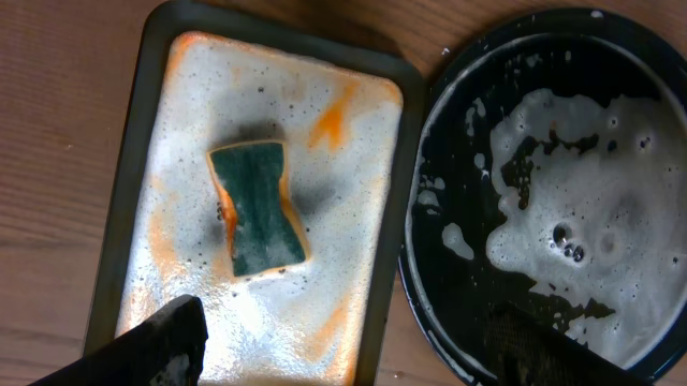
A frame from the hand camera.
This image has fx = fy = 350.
Operator: Sideways distance, fingertips to the sponge, in cm? Reply in plain English.
Robot: Close to 6 cm to the left.
Operator: Along the viewing direction, how far away is the sponge, in cm? Reply in plain English.
Robot: Depth: 24 cm.
